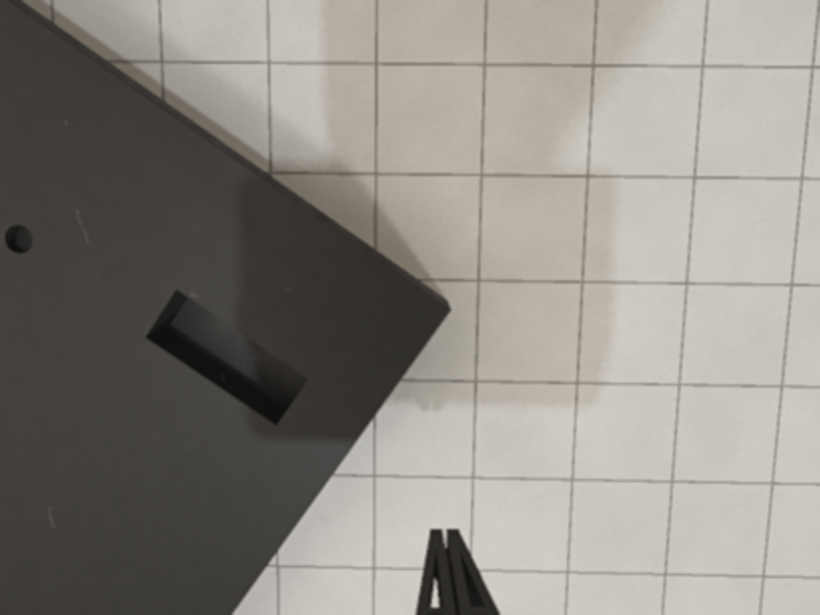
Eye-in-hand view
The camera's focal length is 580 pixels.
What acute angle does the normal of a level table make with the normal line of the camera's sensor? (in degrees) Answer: 7
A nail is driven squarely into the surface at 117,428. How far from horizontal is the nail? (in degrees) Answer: 90
